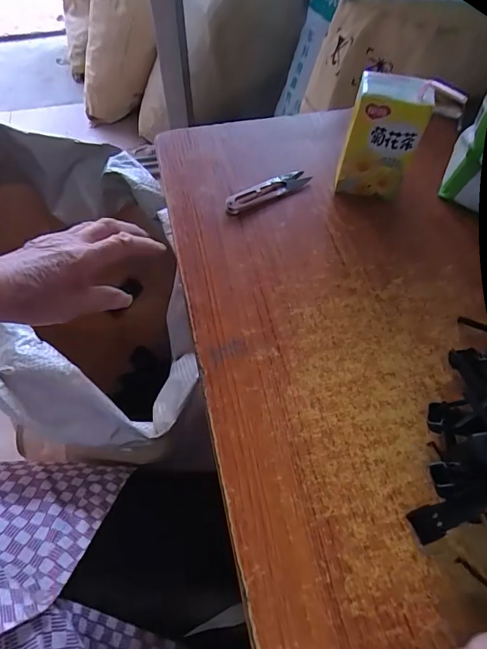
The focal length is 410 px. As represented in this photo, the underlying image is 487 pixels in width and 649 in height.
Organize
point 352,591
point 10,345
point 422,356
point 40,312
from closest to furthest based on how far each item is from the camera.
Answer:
point 352,591
point 40,312
point 422,356
point 10,345

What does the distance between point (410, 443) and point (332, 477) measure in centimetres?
6.7

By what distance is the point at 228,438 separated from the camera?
31.4cm

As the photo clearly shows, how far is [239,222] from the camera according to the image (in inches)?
16.65

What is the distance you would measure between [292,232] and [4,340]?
307mm

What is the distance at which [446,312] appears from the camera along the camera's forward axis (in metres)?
0.37

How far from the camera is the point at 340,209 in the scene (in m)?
0.43

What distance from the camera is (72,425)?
37.6 centimetres

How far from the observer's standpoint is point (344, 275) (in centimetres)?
39.2

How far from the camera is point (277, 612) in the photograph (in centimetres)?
25.9

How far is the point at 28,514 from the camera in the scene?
1.152ft

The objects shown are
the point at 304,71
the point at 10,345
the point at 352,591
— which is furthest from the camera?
the point at 304,71

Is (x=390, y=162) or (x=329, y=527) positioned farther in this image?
(x=390, y=162)

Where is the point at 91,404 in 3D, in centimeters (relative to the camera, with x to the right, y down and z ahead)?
(-13.6, 7.1, 36.6)

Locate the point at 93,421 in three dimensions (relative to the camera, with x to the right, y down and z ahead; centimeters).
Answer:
(-13.5, 8.7, 37.0)

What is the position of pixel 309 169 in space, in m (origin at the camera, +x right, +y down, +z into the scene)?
(0.073, -0.172, 0.455)

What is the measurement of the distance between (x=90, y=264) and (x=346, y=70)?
52.0 cm

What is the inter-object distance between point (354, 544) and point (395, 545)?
27mm

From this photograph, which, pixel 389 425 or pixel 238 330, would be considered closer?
pixel 389 425

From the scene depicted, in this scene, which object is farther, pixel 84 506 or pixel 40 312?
pixel 84 506

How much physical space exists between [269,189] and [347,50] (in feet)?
1.10

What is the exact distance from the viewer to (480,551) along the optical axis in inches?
10.90

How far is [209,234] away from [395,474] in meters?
0.27
